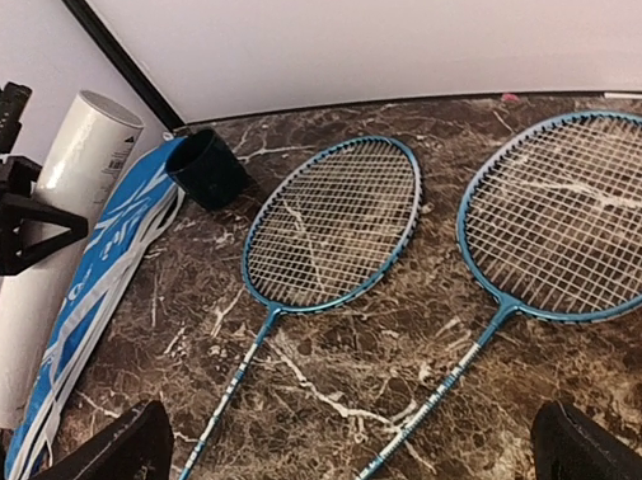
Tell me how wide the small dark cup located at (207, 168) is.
The small dark cup located at (207, 168) is approximately 82 mm in width.
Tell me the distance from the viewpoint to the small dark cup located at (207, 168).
The small dark cup located at (207, 168) appears at a camera distance of 541 mm.
